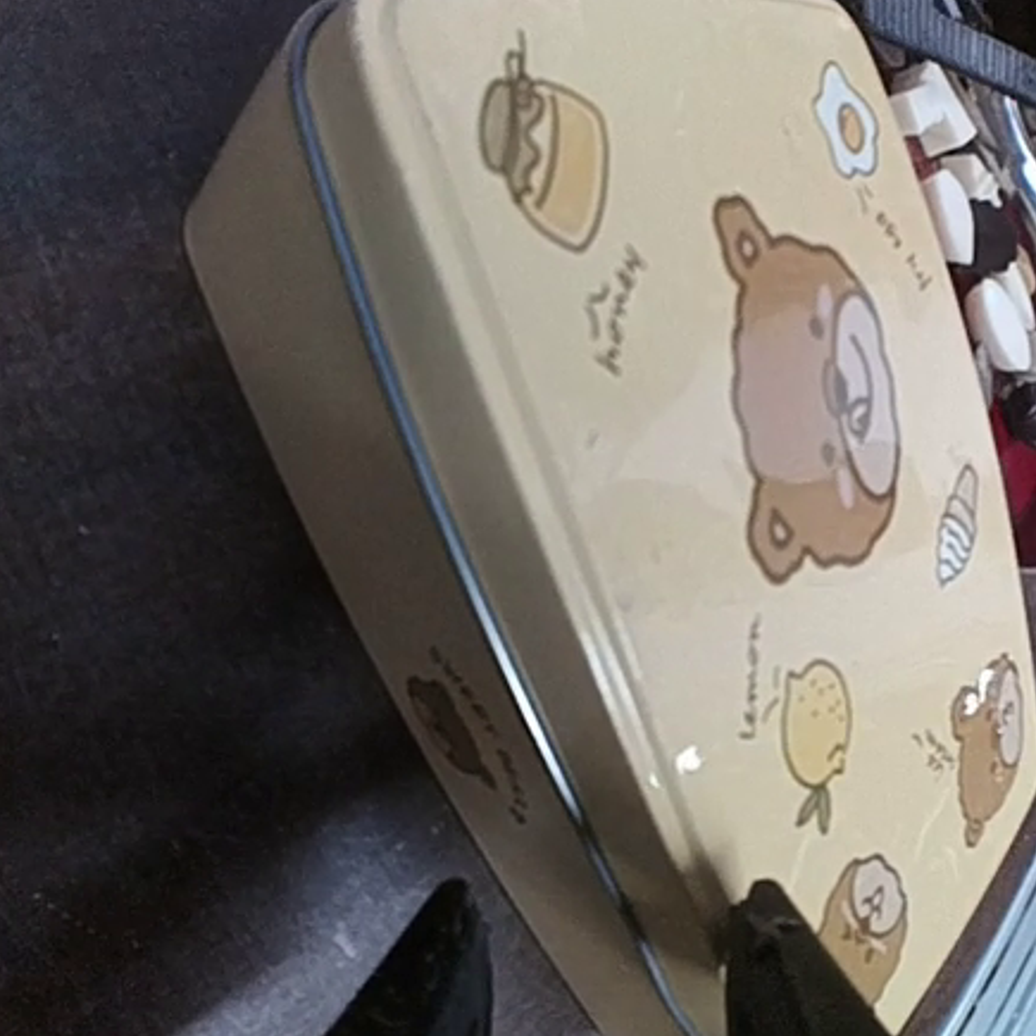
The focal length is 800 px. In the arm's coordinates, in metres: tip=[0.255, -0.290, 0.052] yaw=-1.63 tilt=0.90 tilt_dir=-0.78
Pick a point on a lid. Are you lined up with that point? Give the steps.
Lid: at (660, 186)
Spot straight below the gripper: (575, 906)
Error right in the image ≈ -0.007 m (measured in the arm's xy plane; from this camera angle, the point appears right of the landing spot)
Error up in the image ≈ 0.091 m
Image right, in the arm's axes = (cos(yaw), sin(yaw)) = (cos(-1.63), sin(-1.63)) = (-0.059, -0.998)
Image up, in the arm's axes = (-sin(yaw), cos(yaw)) = (0.998, -0.059)
Move = error right × image right + error up × image up = -0.007 × (-0.059, -0.998) + 0.091 × (0.998, -0.059) = (0.091, 0.002) m
Goal = tip + move = (0.255, -0.290) + (0.091, 0.002) = (0.346, -0.288) m
Distance to move = √(0.091² + 0.002²) = 0.091 m
Lined up (within 0.02 m)? 0.091 ≥ 0.02, so no
